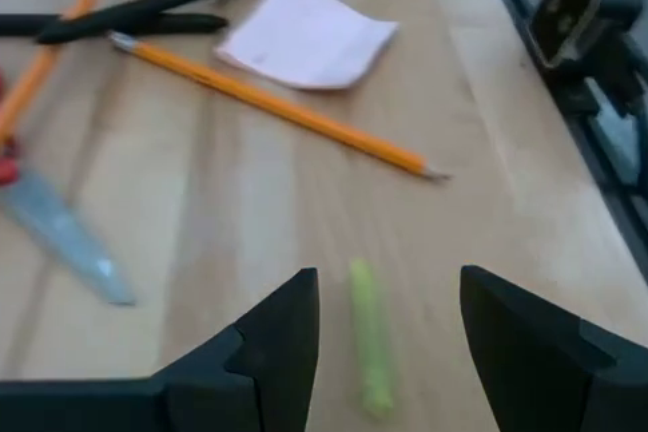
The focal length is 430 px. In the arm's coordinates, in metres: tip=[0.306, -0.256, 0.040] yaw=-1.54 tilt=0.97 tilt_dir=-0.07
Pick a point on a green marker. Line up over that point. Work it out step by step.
Green marker: pixel (370, 335)
Spot straight below the gripper: (359, 338)
Gap right in the picture ~ 0.004 m
Gap up in the picture ~ 0.001 m
Picture right, in the arm's axes = (cos(yaw), sin(yaw)) = (cos(-1.54), sin(-1.54)) = (0.031, -1.000)
Picture up, in the arm's axes = (-sin(yaw), cos(yaw)) = (1.000, 0.031)
Move = gap right * picture right + gap up * picture up = 0.004 * (0.031, -1.000) + 0.001 * (1.000, 0.031) = (0.001, -0.004) m
New position = tip + move = (0.306, -0.256) + (0.001, -0.004) = (0.307, -0.260) m
Distance to move = sqrt(0.001**2 + (-0.004)**2) = 0.004 m
Lined up to begin with (within 0.02 m)? 0.004 < 0.02, so yes
